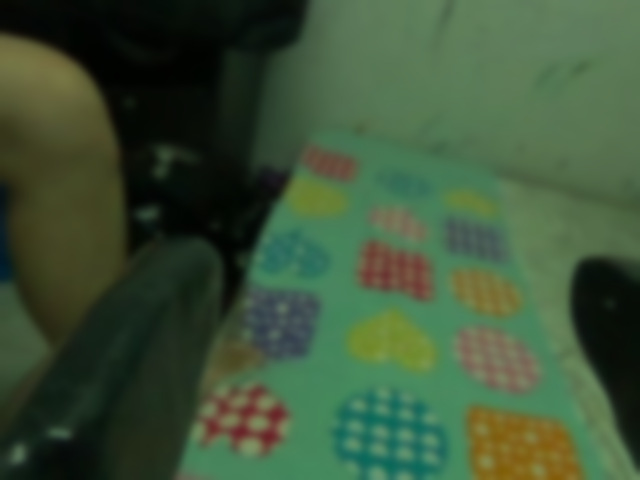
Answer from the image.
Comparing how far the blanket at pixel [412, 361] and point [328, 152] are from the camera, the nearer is the blanket at pixel [412, 361].
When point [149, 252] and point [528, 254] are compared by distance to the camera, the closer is point [149, 252].
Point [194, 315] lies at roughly 8 centimeters from the camera.
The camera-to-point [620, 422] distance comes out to 8 centimeters.
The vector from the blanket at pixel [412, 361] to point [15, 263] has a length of 47 centimeters.
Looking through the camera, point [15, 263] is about 59 centimeters away.
